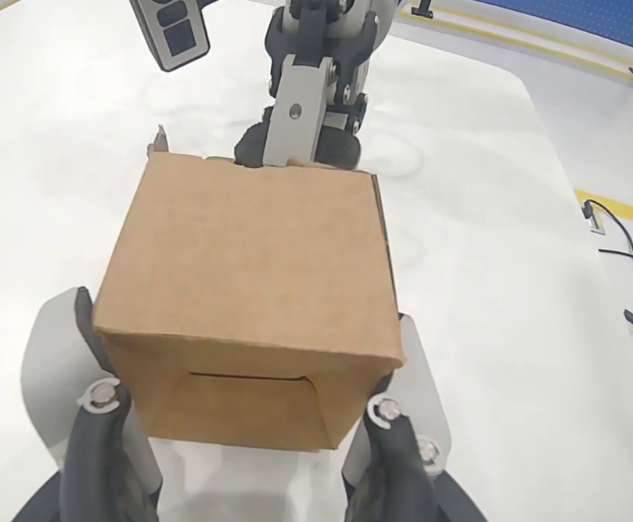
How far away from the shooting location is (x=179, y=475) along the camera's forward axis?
0.440 feet

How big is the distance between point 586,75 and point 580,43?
415 mm

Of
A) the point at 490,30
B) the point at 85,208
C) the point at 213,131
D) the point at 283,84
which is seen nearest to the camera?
the point at 283,84

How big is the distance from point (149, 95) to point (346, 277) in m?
0.294

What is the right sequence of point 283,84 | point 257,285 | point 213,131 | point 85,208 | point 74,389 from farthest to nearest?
point 213,131 > point 85,208 > point 283,84 > point 257,285 > point 74,389

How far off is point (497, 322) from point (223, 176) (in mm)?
188

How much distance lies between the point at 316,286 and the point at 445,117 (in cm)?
35.8

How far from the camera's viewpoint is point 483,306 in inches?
9.67

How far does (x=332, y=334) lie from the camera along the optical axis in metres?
0.096

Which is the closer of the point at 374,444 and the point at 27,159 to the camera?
the point at 374,444

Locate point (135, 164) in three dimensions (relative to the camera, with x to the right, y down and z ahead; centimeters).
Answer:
(-12.6, -6.9, 25.6)

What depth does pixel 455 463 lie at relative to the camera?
17.1 cm

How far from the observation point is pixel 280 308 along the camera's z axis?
0.099m

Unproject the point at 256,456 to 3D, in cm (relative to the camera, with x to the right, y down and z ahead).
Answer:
(-2.4, 8.3, 14.8)

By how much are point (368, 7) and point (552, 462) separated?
0.228 m

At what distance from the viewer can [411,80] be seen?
448 mm

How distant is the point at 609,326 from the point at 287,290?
256 mm

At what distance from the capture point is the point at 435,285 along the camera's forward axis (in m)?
0.247

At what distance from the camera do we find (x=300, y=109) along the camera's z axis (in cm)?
17.1

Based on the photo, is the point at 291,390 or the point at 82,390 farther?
the point at 291,390

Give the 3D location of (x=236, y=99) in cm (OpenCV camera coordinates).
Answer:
(-7.0, -14.1, 34.2)

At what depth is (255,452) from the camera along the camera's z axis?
0.148m

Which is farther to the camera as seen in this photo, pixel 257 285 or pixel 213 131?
pixel 213 131
